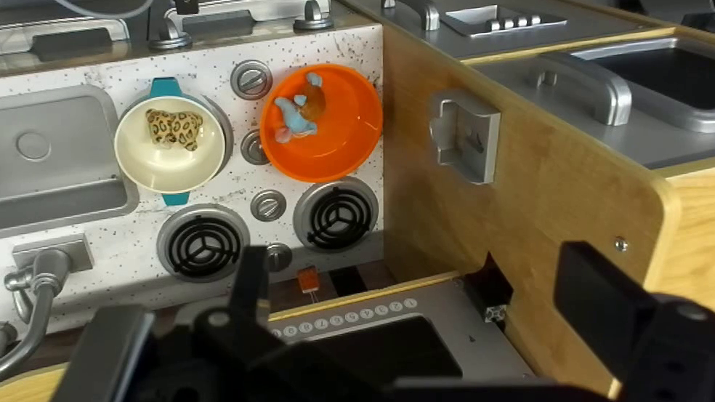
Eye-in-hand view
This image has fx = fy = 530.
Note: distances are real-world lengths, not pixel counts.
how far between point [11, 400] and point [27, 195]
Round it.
29 cm
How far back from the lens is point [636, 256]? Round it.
37 cm
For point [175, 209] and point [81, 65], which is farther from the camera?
point [175, 209]
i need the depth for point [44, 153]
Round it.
67 cm
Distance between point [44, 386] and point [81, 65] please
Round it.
37 cm
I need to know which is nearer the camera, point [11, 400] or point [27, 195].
point [11, 400]
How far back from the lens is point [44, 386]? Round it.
52 cm
